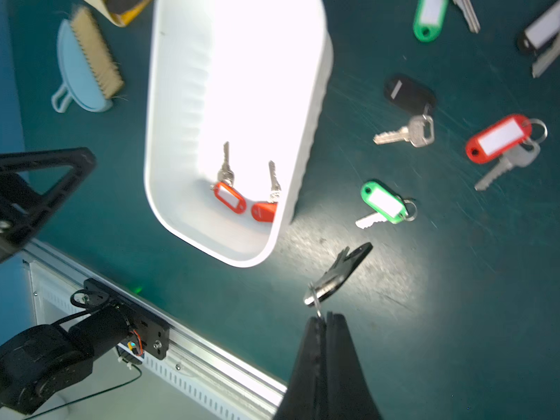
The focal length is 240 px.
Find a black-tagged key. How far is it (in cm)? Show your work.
Pixel: (405, 92)
Edge pixels: (386, 81), (433, 110)
Span in the image = sqrt((433 - 386)^2 + (110 - 81)^2) = 55 px
Actual span ≈ 4.9 cm
Depth = focal length * actual span / span in the image = 240 * 4.9 / 55 = 21.4 cm
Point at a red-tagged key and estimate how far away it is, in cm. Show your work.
Pixel: (487, 145)
Edge pixels: (491, 126), (506, 150)
Span in the image = sqrt((506 - 491)^2 + (150 - 126)^2) = 28 px
Actual span ≈ 2.3 cm
Depth = focal length * actual span / span in the image = 240 * 2.3 / 28 = 19.7 cm
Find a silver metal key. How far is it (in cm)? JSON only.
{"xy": [517, 158], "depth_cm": 19.8}
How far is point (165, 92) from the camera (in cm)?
23.9
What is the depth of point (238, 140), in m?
0.278
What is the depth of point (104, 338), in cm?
37.4
